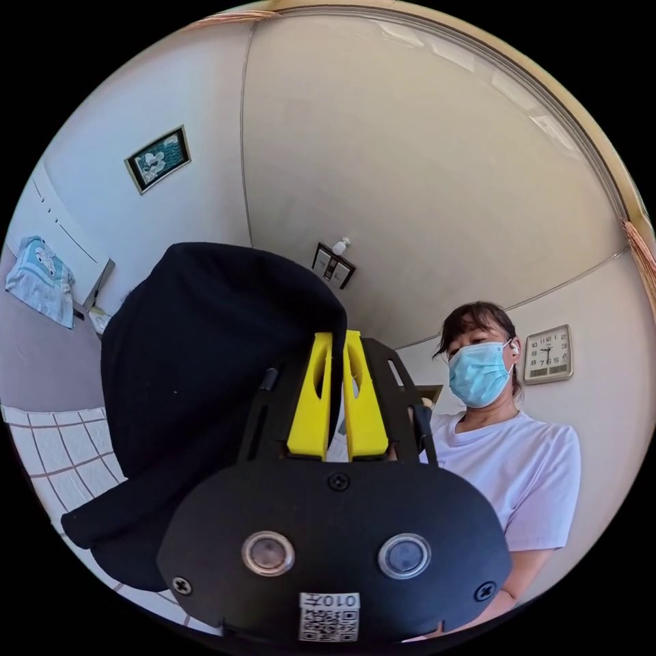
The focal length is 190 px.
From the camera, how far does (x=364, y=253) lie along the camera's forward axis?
7.822ft

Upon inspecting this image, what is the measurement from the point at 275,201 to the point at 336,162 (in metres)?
1.26

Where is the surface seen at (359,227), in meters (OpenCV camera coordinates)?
(0.355, -1.275, 2.084)

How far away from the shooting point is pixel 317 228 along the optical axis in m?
2.45

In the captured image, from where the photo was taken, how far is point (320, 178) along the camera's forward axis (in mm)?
1744

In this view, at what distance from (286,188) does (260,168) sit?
0.54 metres

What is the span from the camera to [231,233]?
115.78 inches

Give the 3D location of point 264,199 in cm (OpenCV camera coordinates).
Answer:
(-101.2, -207.9, 242.4)

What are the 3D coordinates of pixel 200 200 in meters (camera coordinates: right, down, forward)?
(-1.755, -1.802, 1.846)

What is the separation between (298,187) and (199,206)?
1.40m

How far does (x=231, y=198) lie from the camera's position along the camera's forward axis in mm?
2320

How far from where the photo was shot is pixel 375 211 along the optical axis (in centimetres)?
178.2

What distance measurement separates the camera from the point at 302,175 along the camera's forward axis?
5.965 ft

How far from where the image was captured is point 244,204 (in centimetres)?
269.7

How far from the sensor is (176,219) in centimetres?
171.5
